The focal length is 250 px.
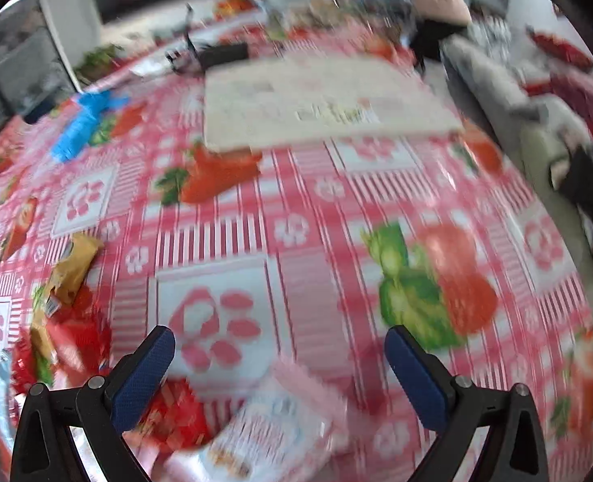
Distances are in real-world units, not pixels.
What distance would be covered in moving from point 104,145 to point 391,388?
1.068 ft

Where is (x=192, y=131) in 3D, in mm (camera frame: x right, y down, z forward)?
(-91, -101, 196)

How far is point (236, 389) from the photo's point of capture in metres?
0.099

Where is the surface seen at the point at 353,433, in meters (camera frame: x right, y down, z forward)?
(0.028, 0.088, 0.089)

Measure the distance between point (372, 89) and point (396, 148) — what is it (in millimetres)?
90

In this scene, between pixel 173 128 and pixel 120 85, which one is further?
pixel 120 85

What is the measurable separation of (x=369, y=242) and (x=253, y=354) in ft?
0.284

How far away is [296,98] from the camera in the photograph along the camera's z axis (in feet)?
0.665

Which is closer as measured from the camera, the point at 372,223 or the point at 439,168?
the point at 372,223

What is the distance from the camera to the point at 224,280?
0.413ft

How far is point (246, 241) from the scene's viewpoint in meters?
0.138

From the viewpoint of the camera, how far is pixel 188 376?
0.328 feet

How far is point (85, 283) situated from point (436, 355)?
218mm

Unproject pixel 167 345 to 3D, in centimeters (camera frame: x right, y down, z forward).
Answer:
(-5.5, 4.5, 9.0)

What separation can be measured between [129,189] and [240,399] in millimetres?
169

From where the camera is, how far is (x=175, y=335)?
110 mm

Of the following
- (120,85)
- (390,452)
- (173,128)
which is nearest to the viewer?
(390,452)

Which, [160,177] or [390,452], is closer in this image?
[390,452]

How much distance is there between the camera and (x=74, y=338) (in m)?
0.079

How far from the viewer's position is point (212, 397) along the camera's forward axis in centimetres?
9.6

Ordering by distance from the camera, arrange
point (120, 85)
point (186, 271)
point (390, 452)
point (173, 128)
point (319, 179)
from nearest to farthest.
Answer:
point (390, 452) < point (186, 271) < point (319, 179) < point (173, 128) < point (120, 85)

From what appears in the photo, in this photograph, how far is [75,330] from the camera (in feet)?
0.264

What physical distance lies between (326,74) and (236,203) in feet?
0.657
